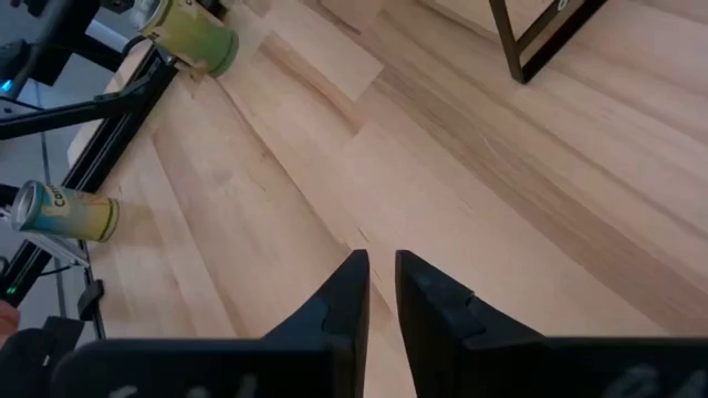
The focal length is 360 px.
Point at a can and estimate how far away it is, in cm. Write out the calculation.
Pixel: (55, 210)
Endpoints: (61, 234), (70, 189)
Size in pixels = √((70 - 61)² + (234 - 189)²) = 46 px
Physical size ≈ 6.1 cm
Distance from the camera = focal length · physical size / size in pixels = 360 · 6.1 / 46 = 47.7 cm
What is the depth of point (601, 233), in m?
0.207
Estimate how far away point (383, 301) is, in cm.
26.8
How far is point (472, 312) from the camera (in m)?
0.067
